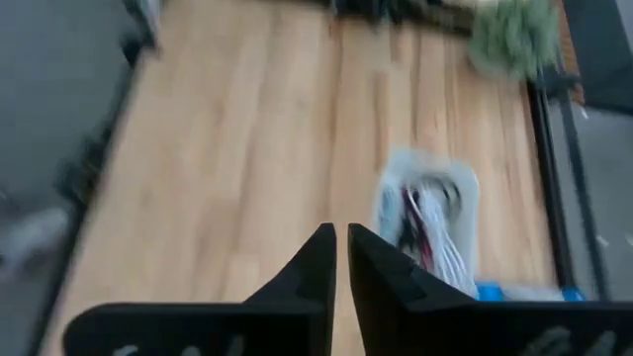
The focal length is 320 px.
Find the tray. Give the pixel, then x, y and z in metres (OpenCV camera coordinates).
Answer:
(465, 198), at (0.227, 0.027, 0.479)

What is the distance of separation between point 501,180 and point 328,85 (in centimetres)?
35.4

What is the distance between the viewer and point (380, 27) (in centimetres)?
64.4

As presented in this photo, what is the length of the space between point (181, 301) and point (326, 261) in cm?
41.8

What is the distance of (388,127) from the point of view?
0.57m

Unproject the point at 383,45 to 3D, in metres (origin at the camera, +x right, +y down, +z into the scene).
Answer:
(0.137, -0.265, 0.630)

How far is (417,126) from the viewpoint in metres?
0.58

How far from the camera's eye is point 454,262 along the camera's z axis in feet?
1.39

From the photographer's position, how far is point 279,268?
46.1 centimetres

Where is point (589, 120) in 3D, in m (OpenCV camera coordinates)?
(1.585, -0.345, 1.820)

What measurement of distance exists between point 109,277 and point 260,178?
243mm

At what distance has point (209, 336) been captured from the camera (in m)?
0.04

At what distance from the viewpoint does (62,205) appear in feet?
1.44

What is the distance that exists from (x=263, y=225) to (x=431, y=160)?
309 mm

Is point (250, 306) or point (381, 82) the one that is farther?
point (381, 82)

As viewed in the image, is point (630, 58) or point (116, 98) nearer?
point (116, 98)

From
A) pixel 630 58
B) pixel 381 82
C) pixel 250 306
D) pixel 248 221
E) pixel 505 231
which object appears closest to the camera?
pixel 250 306

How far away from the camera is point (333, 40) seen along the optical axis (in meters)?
0.62
